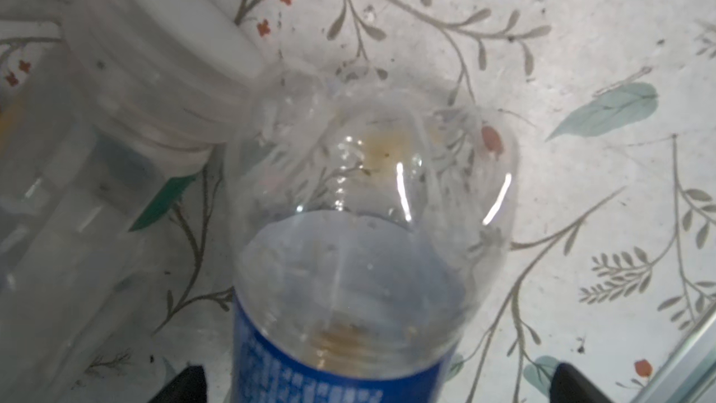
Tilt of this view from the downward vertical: 27 deg
